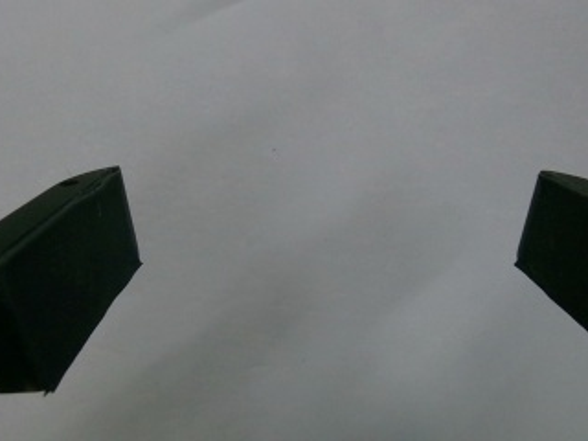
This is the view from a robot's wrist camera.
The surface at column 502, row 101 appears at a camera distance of twenty centimetres.
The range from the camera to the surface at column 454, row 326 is fifteen centimetres.
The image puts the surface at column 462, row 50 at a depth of twenty-one centimetres.
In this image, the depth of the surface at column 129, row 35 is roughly twenty-one centimetres.
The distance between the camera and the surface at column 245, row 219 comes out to seventeen centimetres.
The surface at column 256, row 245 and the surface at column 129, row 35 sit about thirteen centimetres from each other.
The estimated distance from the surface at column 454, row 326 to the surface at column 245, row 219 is nine centimetres.
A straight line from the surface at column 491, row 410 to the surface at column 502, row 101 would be fourteen centimetres long.
